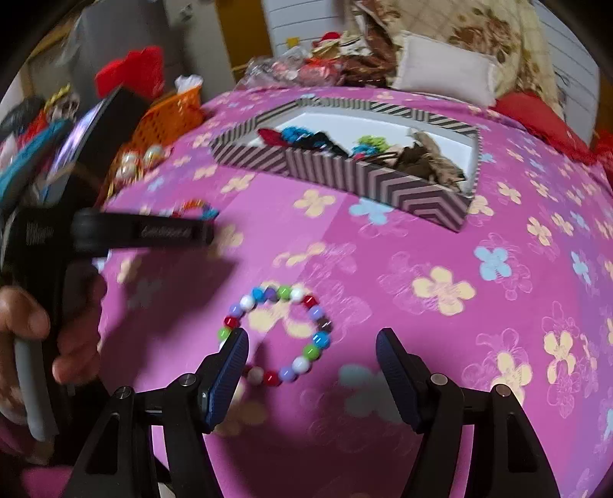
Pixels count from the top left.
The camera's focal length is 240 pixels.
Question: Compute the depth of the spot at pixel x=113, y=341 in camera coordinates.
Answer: 0.150 m.

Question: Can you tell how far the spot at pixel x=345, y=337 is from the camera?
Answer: 0.133 m.

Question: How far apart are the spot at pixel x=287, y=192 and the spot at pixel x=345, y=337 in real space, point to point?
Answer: 0.159 m.

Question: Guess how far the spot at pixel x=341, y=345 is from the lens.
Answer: 0.131 m.

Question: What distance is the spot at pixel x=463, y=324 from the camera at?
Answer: 0.124 m.

